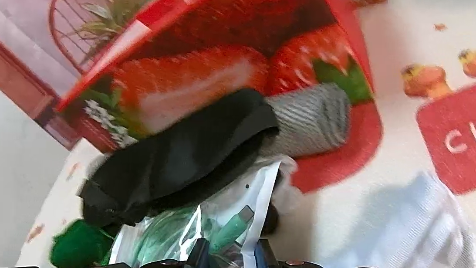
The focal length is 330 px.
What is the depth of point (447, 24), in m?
0.220
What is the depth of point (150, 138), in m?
0.273
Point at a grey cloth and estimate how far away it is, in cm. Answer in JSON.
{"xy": [311, 116], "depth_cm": 20.2}
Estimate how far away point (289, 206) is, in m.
0.214
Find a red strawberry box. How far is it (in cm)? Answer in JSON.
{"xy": [265, 18], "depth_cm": 19.5}
